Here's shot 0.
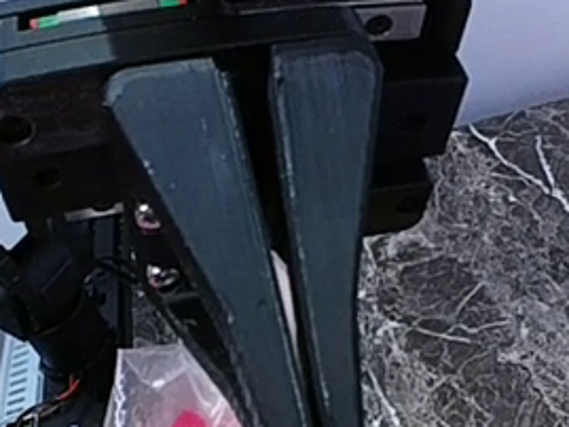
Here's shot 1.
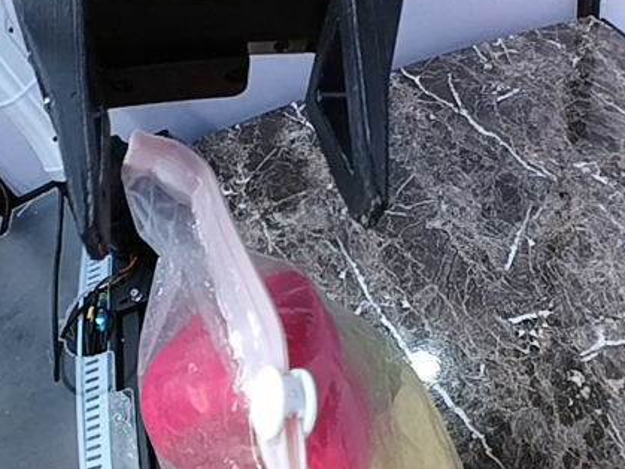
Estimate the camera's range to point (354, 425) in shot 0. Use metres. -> 0.107m
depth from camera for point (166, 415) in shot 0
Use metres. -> 0.146m
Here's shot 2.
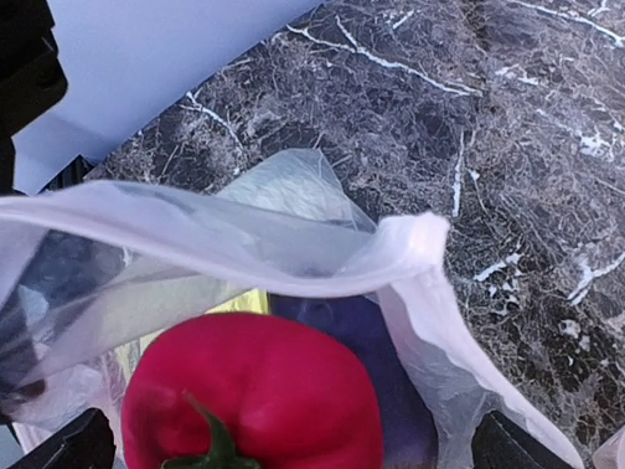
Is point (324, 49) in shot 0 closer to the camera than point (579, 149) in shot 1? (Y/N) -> Y
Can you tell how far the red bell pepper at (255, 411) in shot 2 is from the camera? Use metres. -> 0.099m
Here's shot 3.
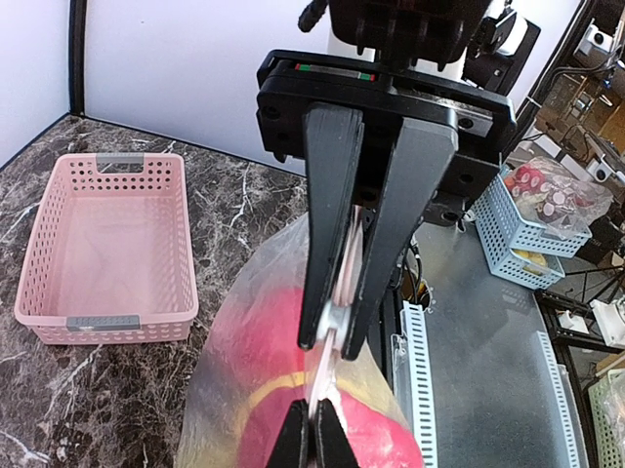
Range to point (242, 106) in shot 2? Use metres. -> 0.470m
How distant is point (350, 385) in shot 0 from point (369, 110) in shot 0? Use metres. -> 0.046m
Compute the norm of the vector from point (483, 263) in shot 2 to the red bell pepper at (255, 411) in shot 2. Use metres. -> 0.240m
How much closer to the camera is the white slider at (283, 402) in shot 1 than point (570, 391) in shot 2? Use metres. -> 0.131m
